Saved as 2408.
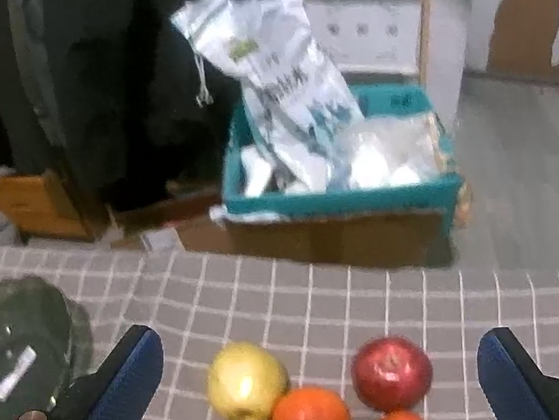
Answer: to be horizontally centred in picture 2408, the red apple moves left.
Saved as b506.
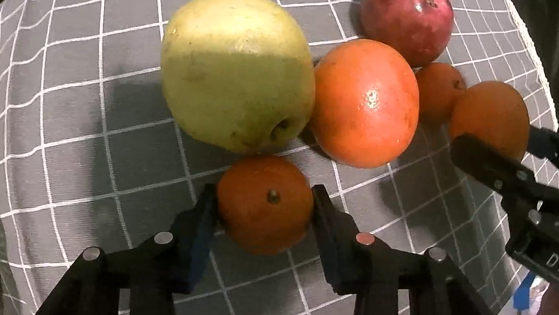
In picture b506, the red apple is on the right.
